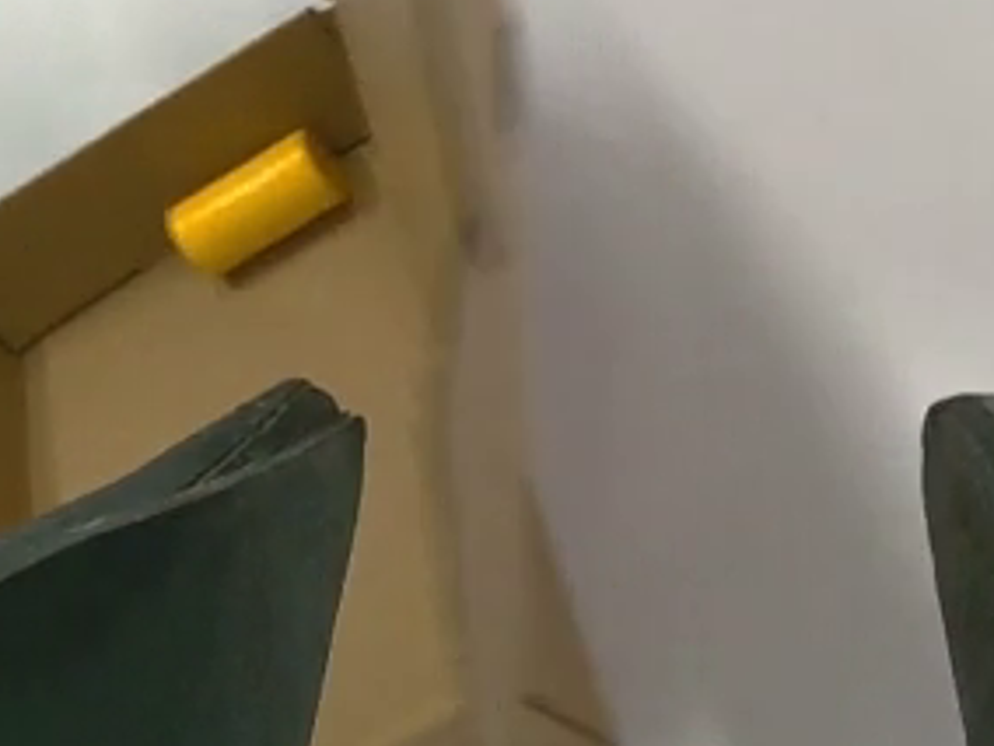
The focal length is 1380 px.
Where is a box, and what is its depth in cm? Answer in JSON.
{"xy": [57, 341], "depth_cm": 52.0}
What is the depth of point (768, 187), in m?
0.430
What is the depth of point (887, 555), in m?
0.354
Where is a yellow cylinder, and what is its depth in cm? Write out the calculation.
Location: (292, 183)
Edges: (182, 250), (332, 159)
Size in pixels = √((332 - 182)² + (250 - 159)²) = 175 px
True size ≈ 6.2 cm
Depth = focal length · true size / size in pixels = 1380 · 6.2 / 175 = 48.9 cm
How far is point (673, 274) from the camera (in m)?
0.426
